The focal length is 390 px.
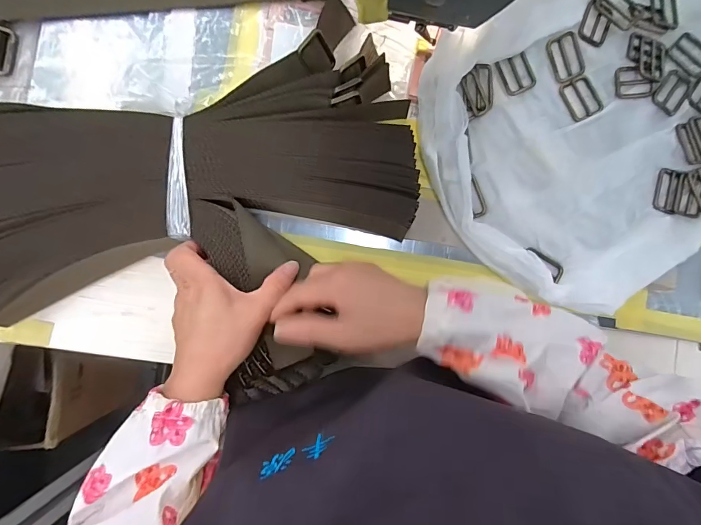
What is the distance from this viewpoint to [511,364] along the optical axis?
24.2 cm

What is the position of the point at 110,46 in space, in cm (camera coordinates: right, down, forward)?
(-21.7, -19.8, 38.7)

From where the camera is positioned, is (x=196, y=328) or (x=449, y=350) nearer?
(x=449, y=350)

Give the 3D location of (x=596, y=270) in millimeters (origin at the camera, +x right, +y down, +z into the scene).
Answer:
(240, 7, 359)

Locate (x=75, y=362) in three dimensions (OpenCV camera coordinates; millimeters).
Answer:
(-606, 224, 953)

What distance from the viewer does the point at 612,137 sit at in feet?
1.191

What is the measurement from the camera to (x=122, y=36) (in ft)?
1.277

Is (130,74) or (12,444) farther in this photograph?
(12,444)

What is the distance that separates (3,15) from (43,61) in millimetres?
57

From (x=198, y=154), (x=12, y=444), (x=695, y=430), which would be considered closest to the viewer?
(x=695, y=430)

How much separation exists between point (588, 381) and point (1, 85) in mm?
562

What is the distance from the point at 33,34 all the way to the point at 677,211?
0.642 m

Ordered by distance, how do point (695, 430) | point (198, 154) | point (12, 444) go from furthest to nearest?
point (12, 444) → point (198, 154) → point (695, 430)

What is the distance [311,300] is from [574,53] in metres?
0.355

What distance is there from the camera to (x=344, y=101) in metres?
0.349

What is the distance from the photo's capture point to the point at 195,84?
0.387 m

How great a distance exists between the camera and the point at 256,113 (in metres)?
0.359

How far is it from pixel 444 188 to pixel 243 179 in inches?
7.32

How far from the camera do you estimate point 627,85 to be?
1.188 feet

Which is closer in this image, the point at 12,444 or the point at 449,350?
the point at 449,350

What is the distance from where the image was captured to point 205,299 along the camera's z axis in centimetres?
30.8

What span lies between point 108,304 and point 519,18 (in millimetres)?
470

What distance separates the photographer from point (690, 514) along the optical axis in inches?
5.97
